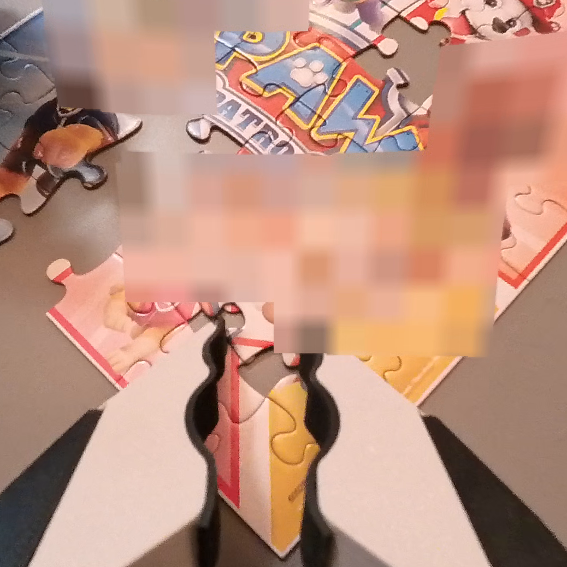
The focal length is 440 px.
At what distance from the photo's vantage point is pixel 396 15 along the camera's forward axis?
224mm

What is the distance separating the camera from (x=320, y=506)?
6.8cm

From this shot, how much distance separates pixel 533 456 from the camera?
0.140 m

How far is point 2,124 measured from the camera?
190mm

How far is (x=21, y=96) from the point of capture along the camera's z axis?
0.196 metres

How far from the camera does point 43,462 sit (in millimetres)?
74

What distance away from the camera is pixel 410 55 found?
0.705 feet
